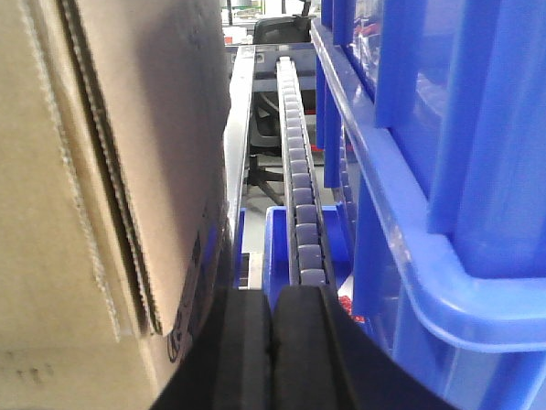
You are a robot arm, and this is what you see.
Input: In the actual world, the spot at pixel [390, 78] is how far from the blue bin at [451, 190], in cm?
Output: Roughly 9.7 cm.
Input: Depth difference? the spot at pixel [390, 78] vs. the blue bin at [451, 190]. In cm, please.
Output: 7.4 cm behind.
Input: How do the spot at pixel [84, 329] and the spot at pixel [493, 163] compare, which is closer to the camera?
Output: Pretty sure it's the spot at pixel [493, 163].
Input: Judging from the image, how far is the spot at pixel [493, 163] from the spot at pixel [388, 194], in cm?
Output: Looks like 5.7 cm.
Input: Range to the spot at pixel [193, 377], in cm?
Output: I'd say 7.8 cm.
